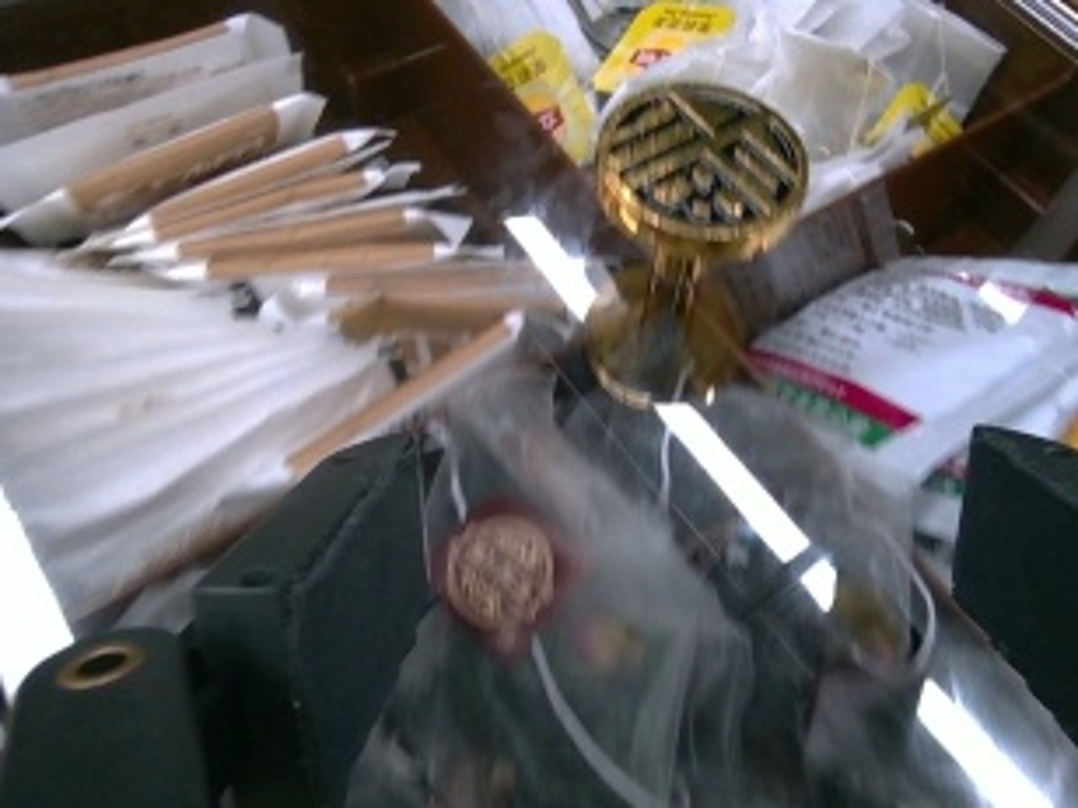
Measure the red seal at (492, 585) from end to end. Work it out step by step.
Actual size ≈ 1.7 cm
Endpoints: (462, 620), (540, 530)
Apparent size = √((540 − 462)² + (620 − 530)²) = 119 px
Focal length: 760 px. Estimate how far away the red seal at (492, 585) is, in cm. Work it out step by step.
Distance = focal length × actual size / apparent size = 760 × 1.7 / 119 = 10.9 cm
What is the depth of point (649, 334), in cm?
14.1
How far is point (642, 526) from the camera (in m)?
0.117
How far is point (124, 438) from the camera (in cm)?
11.9
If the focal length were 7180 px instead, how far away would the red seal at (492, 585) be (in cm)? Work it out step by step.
Distance = focal length × actual size / apparent size = 7180 × 1.7 / 119 = 102.6 cm
